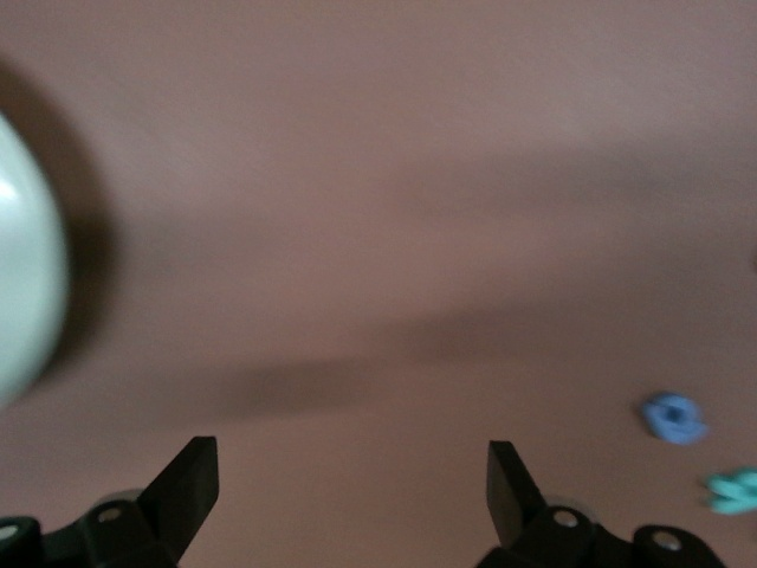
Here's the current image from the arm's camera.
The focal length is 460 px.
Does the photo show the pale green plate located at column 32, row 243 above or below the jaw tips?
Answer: Above.
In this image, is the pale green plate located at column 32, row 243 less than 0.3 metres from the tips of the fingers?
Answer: Yes.
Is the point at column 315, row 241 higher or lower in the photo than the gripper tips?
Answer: Higher.
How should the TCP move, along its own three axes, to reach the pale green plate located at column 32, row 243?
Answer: Left: 0.166 metres, then up: 0.079 metres, then forward: 0.072 metres.
